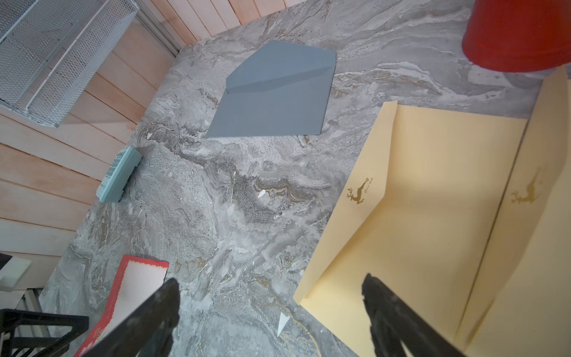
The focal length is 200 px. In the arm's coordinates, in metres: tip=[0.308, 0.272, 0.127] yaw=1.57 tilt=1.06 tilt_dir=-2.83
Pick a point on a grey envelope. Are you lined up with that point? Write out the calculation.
Grey envelope: pixel (275, 99)
Where the gripper would land, going straight down: (334, 293)
Error right in the image ≈ -0.058 m
Error up in the image ≈ 0.262 m
Image right, in the arm's axes = (cos(yaw), sin(yaw)) = (cos(1.57), sin(1.57)) = (0.001, 1.000)
Image up, in the arm's axes = (-sin(yaw), cos(yaw)) = (-1.000, 0.001)
Move = error right × image right + error up × image up = -0.058 × (0.001, 1.000) + 0.262 × (-1.000, 0.001) = (-0.262, -0.058) m
Target = tip + move = (0.308, 0.272) + (-0.262, -0.058) = (0.046, 0.214) m
Length of the move = √((-0.262)² + (-0.058)²) = 0.268 m
Lined up (within 0.02 m)? 0.268 ≥ 0.02, so no
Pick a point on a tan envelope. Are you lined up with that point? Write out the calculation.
Tan envelope: pixel (432, 200)
Where the gripper would land, going straight down: (334, 293)
Error right in the image ≈ 0.095 m
Error up in the image ≈ 0.067 m
Image right, in the arm's axes = (cos(yaw), sin(yaw)) = (cos(1.57), sin(1.57)) = (0.001, 1.000)
Image up, in the arm's axes = (-sin(yaw), cos(yaw)) = (-1.000, 0.001)
Move = error right × image right + error up × image up = 0.095 × (0.001, 1.000) + 0.067 × (-1.000, 0.001) = (-0.067, 0.095) m
Target = tip + move = (0.308, 0.272) + (-0.067, 0.095) = (0.241, 0.367) m
Length of the move = √((-0.067)² + 0.095²) = 0.116 m
Lined up (within 0.02 m)? 0.116 ≥ 0.02, so no
